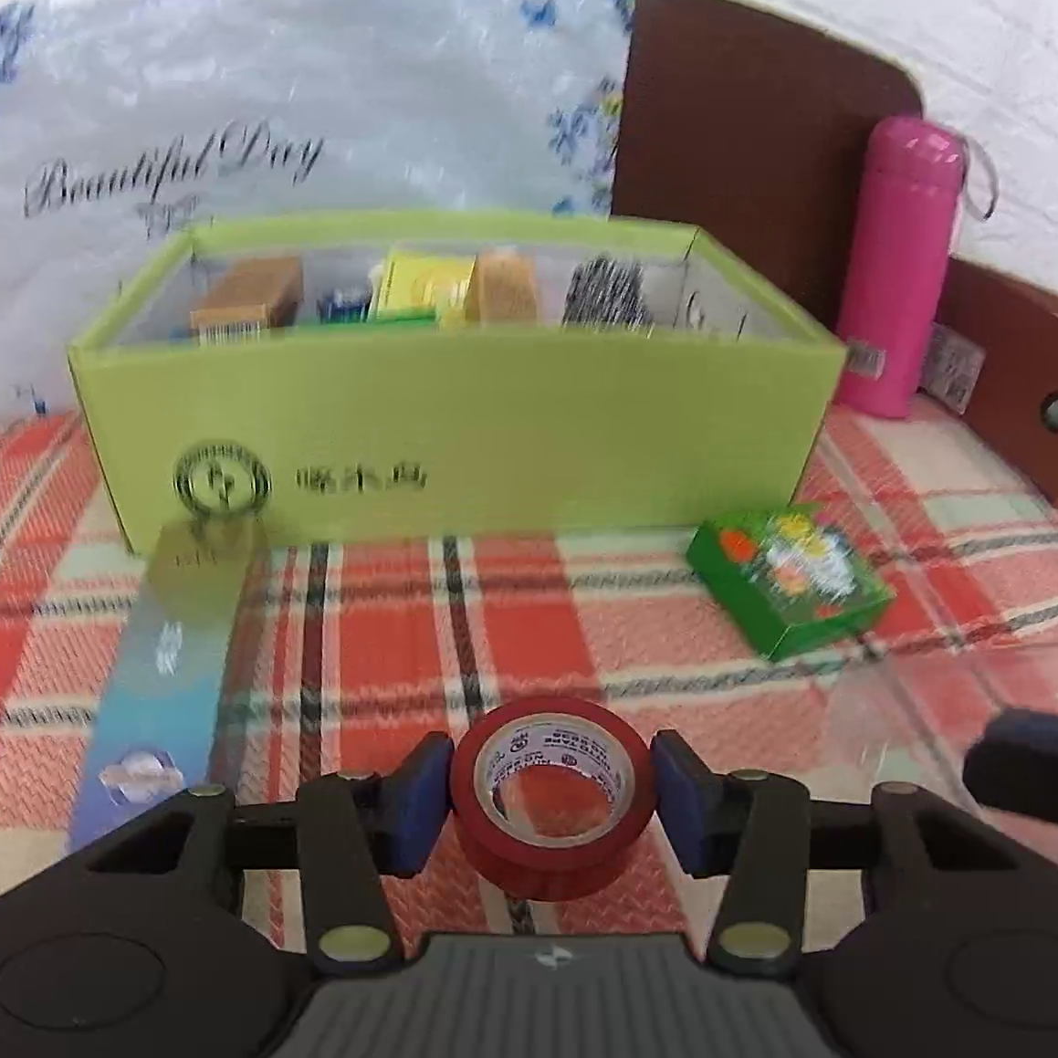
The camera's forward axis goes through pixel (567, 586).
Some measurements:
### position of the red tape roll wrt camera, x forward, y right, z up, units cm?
(14.4, -0.3, -3.2)

